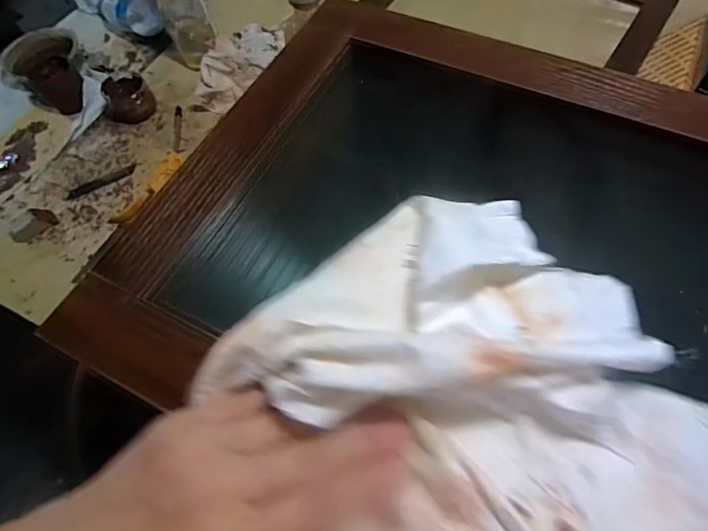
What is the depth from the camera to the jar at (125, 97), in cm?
75.5
